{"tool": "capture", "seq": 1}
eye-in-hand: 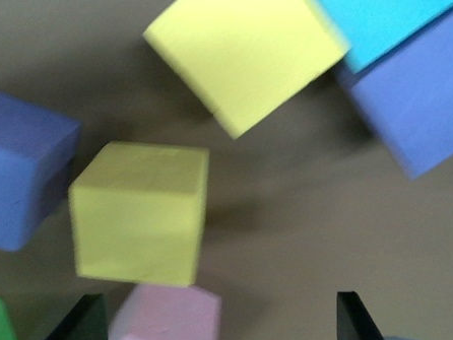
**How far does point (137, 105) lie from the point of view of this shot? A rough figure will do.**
238 millimeters

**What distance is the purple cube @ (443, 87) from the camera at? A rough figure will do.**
169 millimeters

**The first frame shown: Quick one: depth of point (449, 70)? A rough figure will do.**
165 millimeters

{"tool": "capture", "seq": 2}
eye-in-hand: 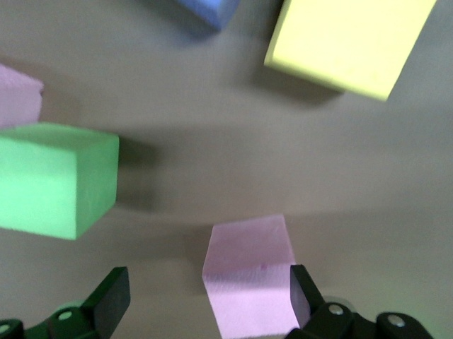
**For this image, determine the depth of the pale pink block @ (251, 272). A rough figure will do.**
169 millimeters

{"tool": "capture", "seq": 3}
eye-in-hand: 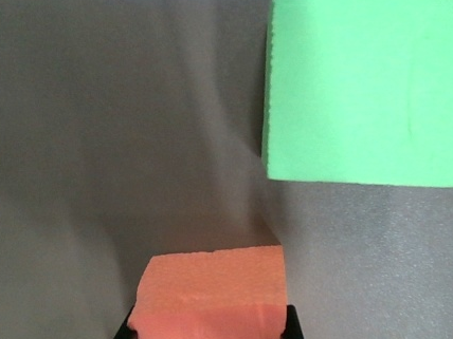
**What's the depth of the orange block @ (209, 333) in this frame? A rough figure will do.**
131 millimeters

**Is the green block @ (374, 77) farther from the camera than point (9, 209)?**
nope

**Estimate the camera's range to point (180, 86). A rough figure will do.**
179 millimeters

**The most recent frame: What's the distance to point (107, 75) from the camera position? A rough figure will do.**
182 millimeters

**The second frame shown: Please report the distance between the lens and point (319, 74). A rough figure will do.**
136 millimeters

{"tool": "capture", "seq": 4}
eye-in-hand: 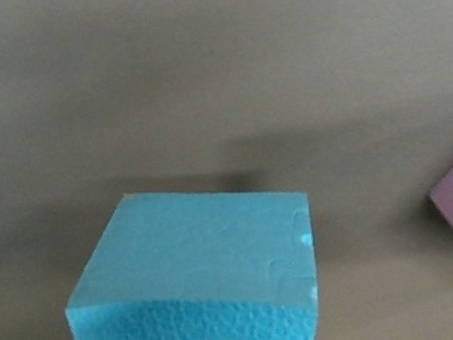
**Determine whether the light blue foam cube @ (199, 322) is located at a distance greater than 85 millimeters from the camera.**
yep

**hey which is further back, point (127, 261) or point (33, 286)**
point (33, 286)

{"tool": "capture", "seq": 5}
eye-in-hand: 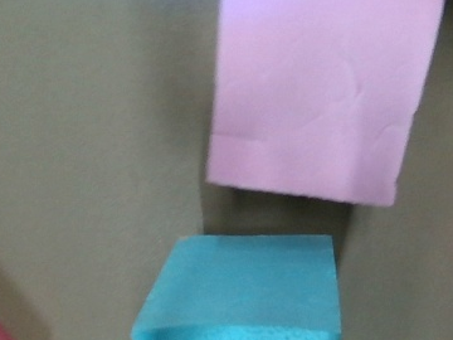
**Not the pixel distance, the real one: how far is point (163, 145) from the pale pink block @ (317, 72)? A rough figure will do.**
91 millimeters

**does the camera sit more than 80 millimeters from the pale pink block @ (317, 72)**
yep

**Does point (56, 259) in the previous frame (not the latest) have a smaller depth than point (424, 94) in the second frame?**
nope

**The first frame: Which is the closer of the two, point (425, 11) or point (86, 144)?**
point (425, 11)

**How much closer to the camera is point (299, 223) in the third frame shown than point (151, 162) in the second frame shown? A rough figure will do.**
35 millimeters

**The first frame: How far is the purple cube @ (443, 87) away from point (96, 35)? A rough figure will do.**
181 millimeters

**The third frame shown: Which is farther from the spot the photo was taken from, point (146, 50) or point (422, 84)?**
point (146, 50)

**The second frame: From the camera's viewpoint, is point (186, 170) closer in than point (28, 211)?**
nope

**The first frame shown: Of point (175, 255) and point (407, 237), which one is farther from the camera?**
point (407, 237)

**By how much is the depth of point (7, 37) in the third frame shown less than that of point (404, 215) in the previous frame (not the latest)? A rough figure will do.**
52 millimeters

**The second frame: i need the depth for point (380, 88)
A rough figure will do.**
137 millimeters

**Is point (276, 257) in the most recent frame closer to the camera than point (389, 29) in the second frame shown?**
nope

